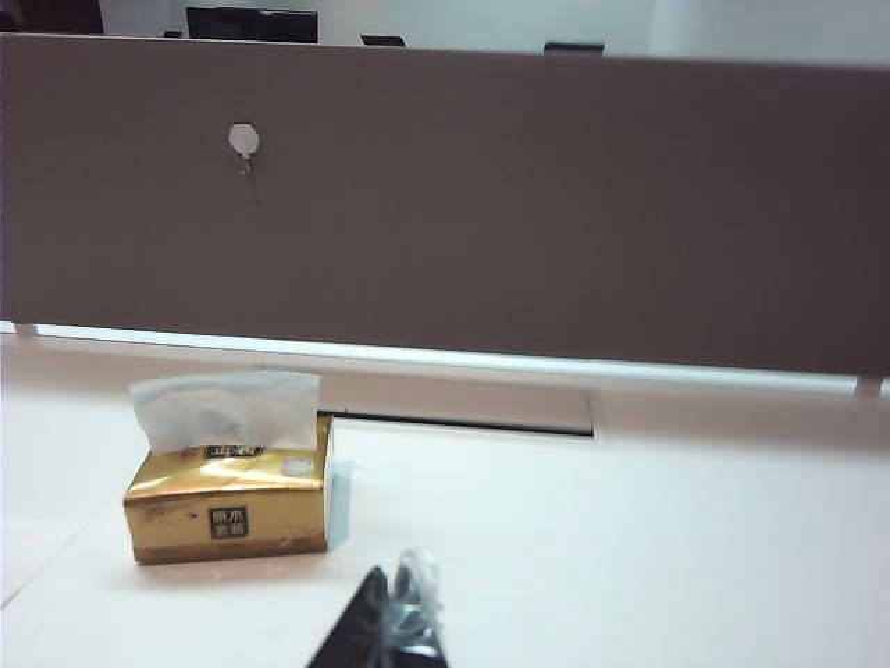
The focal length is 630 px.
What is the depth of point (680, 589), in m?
0.446
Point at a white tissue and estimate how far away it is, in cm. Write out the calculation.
Pixel: (264, 409)
Edge pixels: (224, 373), (226, 444)
Apparent size = sqrt((226 - 224)^2 + (444 - 373)^2) = 71 px
True size ≈ 5.3 cm
Distance from the camera = focal length * true size / apparent size = 630 * 5.3 / 71 = 47.0 cm
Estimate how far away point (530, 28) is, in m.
3.231
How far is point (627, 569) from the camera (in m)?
0.460
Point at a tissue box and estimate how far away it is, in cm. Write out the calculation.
Pixel: (214, 501)
Edge pixels: (225, 445), (236, 557)
Apparent size = sqrt((236 - 225)^2 + (557 - 445)^2) = 113 px
True size ≈ 8.0 cm
Distance from the camera = focal length * true size / apparent size = 630 * 8.0 / 113 = 44.6 cm
